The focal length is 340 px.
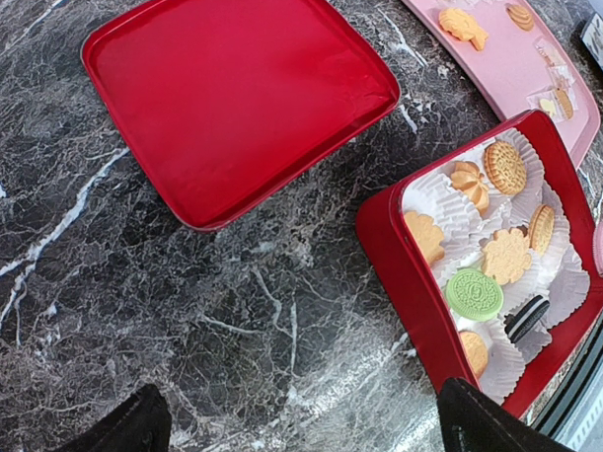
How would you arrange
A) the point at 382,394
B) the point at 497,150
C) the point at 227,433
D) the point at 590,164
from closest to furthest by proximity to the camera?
the point at 227,433
the point at 382,394
the point at 497,150
the point at 590,164

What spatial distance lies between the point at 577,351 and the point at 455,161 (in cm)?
26.3

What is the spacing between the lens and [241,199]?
21.1 centimetres

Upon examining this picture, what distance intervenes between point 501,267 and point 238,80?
0.236m

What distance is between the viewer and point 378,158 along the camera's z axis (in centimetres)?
23.8

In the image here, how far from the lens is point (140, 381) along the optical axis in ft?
0.598

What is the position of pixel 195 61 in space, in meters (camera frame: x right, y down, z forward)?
(-0.076, -0.118, 0.217)

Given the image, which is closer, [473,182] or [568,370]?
[473,182]

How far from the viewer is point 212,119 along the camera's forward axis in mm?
214

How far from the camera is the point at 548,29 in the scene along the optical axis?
0.314 metres

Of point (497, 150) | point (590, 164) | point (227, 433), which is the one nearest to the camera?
point (227, 433)

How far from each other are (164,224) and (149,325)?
0.209ft

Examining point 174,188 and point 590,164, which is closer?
point 174,188

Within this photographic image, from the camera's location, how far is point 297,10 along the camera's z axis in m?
0.241

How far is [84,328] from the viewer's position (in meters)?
0.179

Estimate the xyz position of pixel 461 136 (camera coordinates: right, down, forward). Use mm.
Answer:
(136, -76, 260)

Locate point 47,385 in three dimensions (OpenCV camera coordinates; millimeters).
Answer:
(-170, 107, 166)

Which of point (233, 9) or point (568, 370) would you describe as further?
point (568, 370)

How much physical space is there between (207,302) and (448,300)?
0.160 meters

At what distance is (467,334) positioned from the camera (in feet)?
0.736

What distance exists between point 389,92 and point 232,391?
240mm

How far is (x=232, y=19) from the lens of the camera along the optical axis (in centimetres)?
22.7

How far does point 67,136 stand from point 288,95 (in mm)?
161
